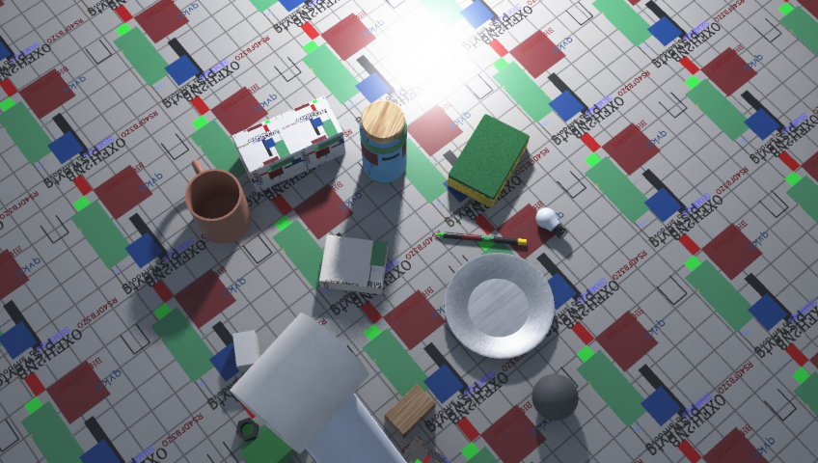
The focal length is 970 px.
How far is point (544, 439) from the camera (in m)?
1.242
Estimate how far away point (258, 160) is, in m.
1.301
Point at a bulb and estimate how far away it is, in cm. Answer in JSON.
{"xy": [551, 222], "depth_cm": 132.1}
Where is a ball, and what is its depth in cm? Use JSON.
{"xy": [555, 396], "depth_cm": 120.3}
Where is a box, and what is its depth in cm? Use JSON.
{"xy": [289, 144], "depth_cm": 131.0}
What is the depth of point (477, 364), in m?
1.276
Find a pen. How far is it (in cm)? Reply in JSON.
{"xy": [482, 238], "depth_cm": 132.9}
